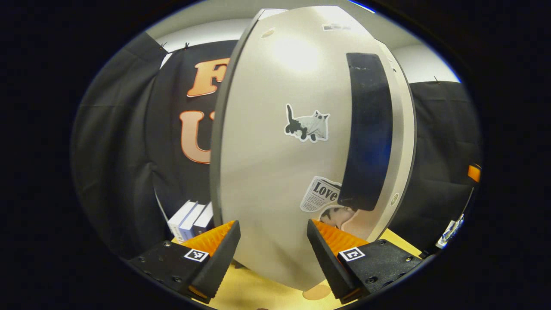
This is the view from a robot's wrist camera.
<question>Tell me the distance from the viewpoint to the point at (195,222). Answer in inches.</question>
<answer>Roughly 10.4 inches</answer>
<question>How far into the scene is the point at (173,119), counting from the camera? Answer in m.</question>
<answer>Roughly 0.621 meters</answer>
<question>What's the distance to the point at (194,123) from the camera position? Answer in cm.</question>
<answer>Roughly 63.0 centimeters</answer>
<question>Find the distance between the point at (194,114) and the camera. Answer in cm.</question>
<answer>Roughly 62.0 centimeters</answer>
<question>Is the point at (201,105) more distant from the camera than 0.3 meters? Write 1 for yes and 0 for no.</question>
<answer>1</answer>
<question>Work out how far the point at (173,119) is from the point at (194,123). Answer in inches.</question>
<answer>Roughly 6.8 inches</answer>
